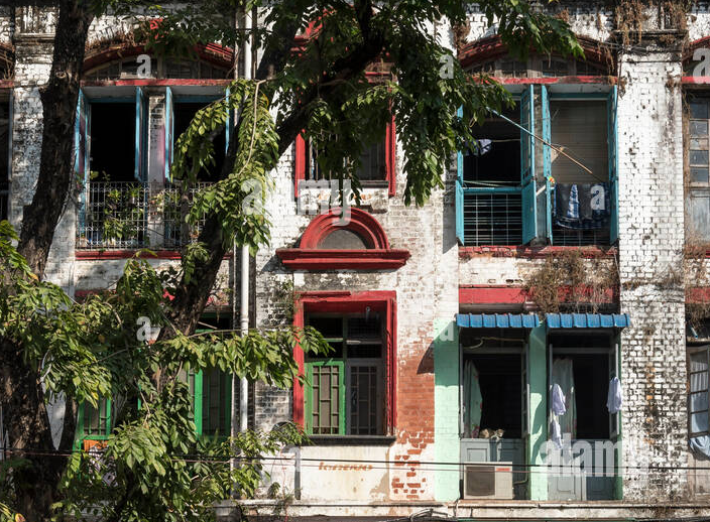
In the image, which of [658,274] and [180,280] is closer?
[180,280]

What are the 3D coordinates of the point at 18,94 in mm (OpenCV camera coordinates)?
(-3982, -1976, 14974)

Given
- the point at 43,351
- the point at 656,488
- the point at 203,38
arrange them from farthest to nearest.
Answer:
the point at 656,488
the point at 203,38
the point at 43,351

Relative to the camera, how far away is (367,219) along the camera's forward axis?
14.9 metres

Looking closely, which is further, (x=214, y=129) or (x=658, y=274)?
(x=658, y=274)

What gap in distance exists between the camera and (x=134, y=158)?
50.1 ft

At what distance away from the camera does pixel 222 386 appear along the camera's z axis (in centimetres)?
1487

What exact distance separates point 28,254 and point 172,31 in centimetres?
233

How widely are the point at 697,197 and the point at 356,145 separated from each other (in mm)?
6278

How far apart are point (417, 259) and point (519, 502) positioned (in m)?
2.98

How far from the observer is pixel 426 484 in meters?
14.6

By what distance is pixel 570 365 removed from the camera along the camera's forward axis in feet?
49.6

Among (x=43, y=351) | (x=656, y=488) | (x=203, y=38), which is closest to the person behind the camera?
(x=43, y=351)

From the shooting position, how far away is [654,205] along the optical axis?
49.4ft

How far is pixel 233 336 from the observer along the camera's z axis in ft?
31.9

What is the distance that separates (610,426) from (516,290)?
6.24ft

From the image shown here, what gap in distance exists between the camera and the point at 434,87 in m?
10.2

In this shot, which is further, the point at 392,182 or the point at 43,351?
the point at 392,182

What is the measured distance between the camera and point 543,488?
1472 centimetres

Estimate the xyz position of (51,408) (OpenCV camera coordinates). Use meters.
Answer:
(-3.49, 1.70, 14.60)

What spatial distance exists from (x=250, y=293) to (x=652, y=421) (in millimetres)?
4806

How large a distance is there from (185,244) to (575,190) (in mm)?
4603

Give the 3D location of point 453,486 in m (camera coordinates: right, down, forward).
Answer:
(1.11, 2.56, 14.62)
